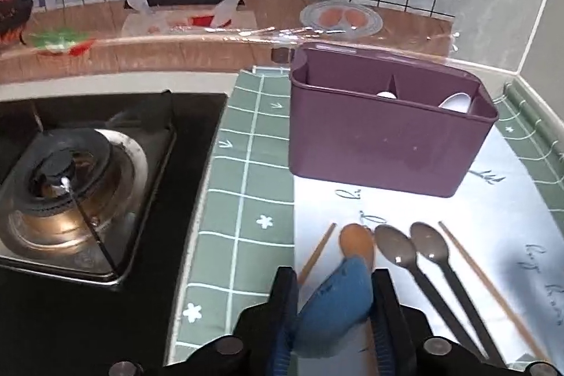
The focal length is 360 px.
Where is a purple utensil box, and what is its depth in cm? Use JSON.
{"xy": [353, 136], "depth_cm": 31.4}
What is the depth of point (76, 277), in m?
0.225
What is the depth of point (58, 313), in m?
0.201
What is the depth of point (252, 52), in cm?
47.9
